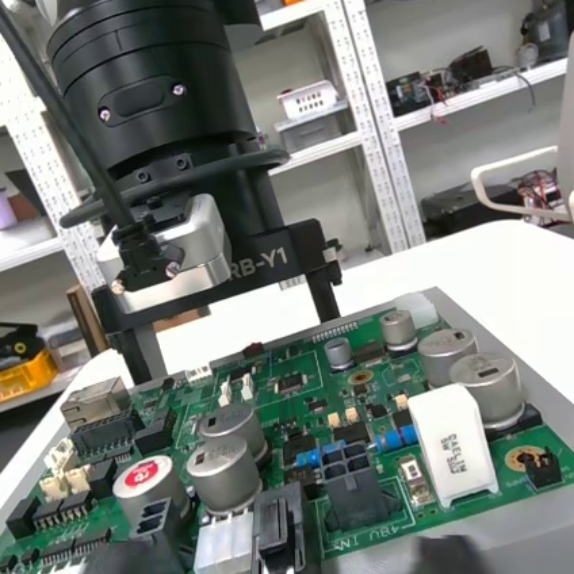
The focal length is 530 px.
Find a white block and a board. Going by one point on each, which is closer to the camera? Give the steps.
White block: at (450, 439), depth ≈ 12.8 cm
Board: at (382, 425), depth ≈ 17.7 cm
Compare the depths: 12.8 < 17.7
Answer: white block
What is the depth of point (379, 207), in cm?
252.2
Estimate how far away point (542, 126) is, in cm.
274.9
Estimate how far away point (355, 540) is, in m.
0.132
